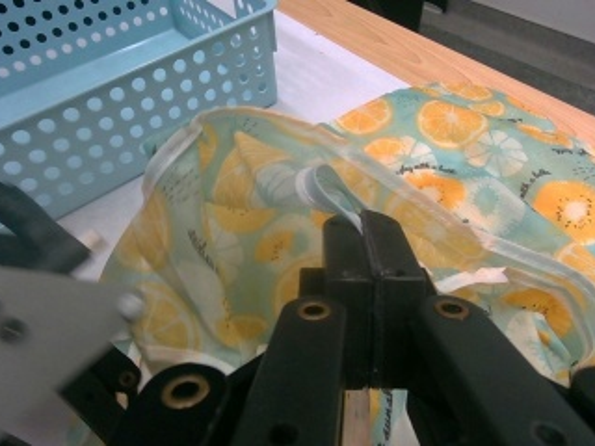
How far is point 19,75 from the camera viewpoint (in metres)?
0.397

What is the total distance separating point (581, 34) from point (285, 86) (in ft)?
4.900

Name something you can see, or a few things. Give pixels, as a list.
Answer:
- basket (67,84)

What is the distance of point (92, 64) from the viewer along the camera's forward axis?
1.383 feet

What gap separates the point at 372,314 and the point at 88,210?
0.903 ft

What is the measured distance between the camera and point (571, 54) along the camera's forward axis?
1.389 m

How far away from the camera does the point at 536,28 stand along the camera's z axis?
1.443 meters

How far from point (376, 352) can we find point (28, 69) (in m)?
0.452

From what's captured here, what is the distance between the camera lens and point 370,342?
81 millimetres

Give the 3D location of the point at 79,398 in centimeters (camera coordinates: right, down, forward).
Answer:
(-7.5, 6.1, 14.3)

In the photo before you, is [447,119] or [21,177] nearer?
[21,177]

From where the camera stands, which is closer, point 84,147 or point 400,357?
point 400,357

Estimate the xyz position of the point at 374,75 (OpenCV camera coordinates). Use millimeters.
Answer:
(72, -137, 370)

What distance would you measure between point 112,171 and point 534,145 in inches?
12.01

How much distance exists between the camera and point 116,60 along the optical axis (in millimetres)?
423

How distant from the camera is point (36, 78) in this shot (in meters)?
0.406

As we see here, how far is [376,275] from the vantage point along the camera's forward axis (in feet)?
0.265

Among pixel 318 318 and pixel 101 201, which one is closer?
pixel 318 318
